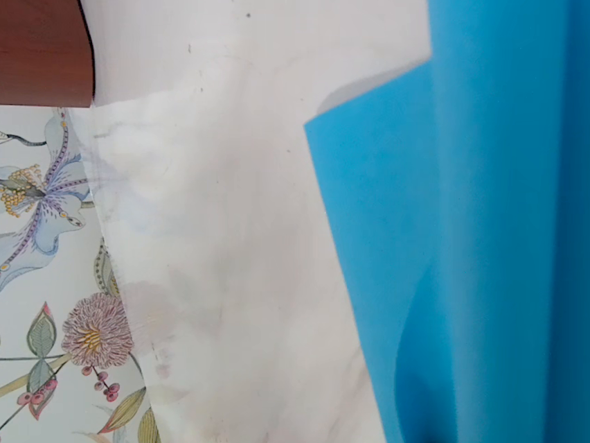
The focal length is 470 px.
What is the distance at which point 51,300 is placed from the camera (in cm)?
67.0

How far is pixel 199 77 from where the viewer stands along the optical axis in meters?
0.168

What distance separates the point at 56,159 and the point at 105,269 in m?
0.146

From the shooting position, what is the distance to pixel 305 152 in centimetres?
11.2

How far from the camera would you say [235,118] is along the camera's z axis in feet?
0.482

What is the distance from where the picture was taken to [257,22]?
11.9cm

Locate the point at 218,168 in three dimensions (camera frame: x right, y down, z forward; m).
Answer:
(-0.024, -0.018, 0.174)

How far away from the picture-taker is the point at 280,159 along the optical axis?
0.125 m

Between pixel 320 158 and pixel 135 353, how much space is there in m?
0.573

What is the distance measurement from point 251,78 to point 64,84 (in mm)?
296

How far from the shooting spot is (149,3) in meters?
0.205

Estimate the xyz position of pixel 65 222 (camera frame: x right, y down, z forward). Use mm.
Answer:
(-277, 0, 688)

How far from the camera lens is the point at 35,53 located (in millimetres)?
354

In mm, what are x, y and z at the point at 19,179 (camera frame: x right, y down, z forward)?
(-324, -50, 679)

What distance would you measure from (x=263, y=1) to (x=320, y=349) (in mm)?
84

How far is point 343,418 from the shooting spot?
0.129m
